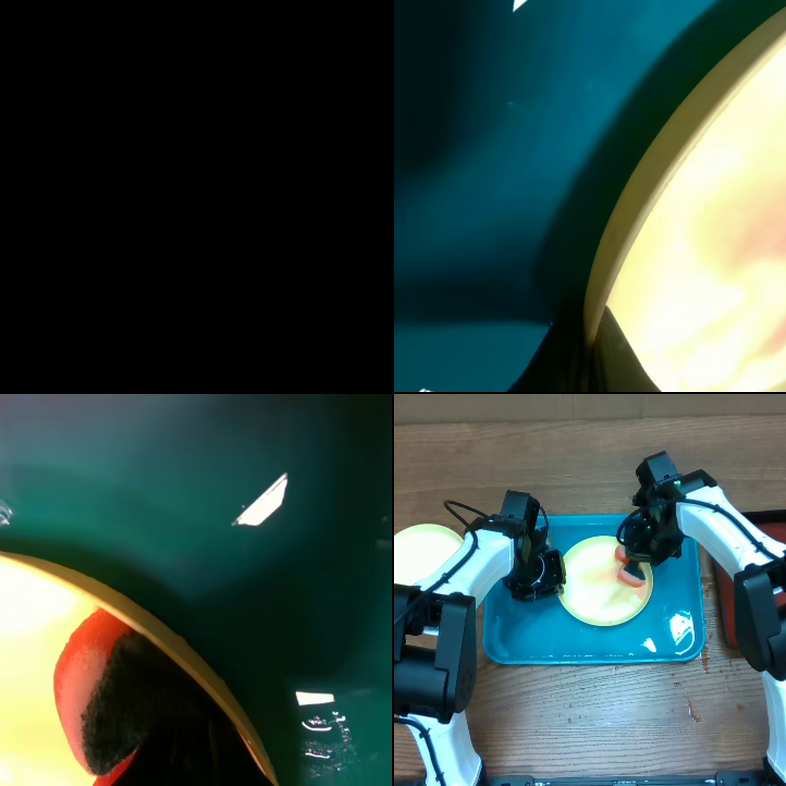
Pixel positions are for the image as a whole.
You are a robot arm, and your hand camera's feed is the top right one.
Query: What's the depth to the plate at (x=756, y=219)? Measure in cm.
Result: 10.8
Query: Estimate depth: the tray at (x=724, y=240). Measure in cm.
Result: 10.6
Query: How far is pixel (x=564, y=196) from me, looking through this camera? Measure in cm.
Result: 8.0
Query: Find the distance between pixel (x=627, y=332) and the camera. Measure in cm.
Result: 10.5
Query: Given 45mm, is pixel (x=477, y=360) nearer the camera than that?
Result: No.
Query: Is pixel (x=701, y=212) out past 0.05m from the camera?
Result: Yes.
